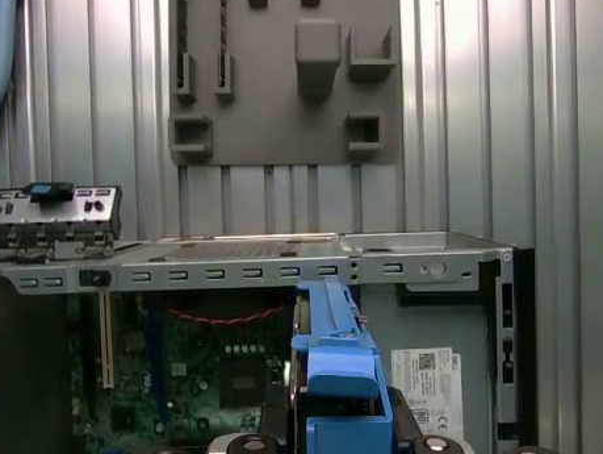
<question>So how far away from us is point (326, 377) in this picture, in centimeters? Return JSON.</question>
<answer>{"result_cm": 12.7}</answer>
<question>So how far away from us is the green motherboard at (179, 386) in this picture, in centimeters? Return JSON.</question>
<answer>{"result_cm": 47.0}</answer>
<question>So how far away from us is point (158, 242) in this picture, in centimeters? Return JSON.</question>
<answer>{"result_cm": 45.3}</answer>
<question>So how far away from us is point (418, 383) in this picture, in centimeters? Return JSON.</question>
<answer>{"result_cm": 32.2}</answer>
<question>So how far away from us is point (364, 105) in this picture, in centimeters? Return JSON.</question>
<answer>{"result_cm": 46.6}</answer>
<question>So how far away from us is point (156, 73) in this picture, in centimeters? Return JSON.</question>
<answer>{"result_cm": 47.5}</answer>
